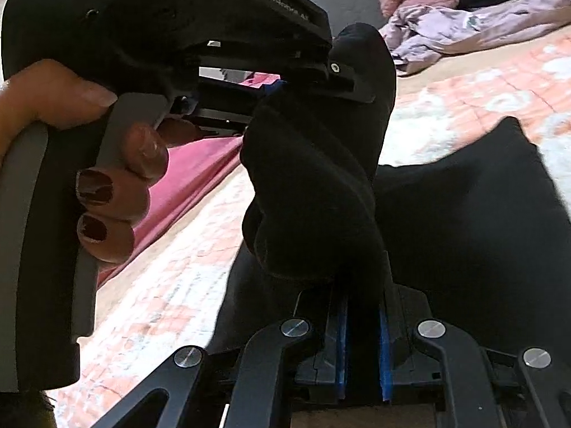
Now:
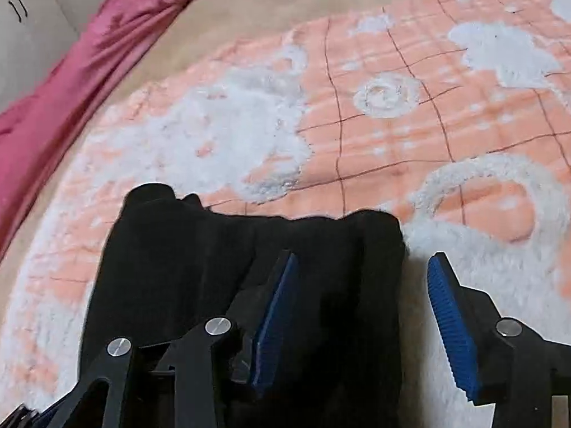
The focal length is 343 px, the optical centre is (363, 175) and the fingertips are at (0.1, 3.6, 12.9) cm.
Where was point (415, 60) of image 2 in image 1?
[522, 85]
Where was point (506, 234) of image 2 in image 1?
out of view
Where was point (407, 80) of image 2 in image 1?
[521, 93]
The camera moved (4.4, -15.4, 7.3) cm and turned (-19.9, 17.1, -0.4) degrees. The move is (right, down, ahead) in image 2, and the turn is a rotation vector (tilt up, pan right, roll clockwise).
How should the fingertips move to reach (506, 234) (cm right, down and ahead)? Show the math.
Match in image 1: out of view, so can't triangulate
Depth by eye ≈ 18.1 cm
Right of the camera ≈ 8.2 cm
Down from the camera ≈ 3.3 cm
From the fingertips = (right, down, depth) − fingertips = (8.2, 3.3, 18.1) − (0.1, 3.6, 12.9) = (8.1, -0.3, 5.2) cm
Would the fingertips close on that exact spot? no
